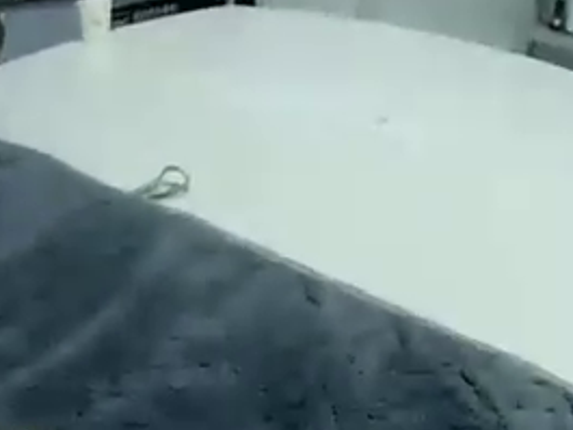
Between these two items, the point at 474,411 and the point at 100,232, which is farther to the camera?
the point at 100,232

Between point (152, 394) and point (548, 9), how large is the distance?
258.7cm

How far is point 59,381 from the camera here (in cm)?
16.5

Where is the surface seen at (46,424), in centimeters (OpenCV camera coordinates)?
(-9.4, 8.0, 14.7)

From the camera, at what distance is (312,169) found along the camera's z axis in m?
0.336

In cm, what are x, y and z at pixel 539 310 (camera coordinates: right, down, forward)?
(13.4, 4.9, 21.2)

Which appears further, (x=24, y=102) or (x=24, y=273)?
(x=24, y=102)

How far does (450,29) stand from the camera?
91.54 inches

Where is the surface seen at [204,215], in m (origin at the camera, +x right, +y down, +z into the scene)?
(-0.051, 0.000, 0.282)

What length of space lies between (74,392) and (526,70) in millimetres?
792

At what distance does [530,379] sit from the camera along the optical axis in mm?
170

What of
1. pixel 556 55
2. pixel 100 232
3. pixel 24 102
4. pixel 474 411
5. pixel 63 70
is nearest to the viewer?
pixel 474 411

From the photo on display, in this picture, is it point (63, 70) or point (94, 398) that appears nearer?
point (94, 398)

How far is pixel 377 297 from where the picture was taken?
22.2 centimetres

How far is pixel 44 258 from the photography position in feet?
0.766

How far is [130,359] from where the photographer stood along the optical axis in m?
0.179

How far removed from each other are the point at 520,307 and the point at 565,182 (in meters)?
0.186

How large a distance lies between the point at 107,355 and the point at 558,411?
7.63 inches

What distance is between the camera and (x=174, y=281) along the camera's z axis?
0.221 meters

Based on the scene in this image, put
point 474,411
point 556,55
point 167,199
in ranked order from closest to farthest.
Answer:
point 474,411 < point 167,199 < point 556,55

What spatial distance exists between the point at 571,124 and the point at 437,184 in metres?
0.290

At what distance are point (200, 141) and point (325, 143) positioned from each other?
10.5 cm

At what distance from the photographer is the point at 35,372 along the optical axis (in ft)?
0.549
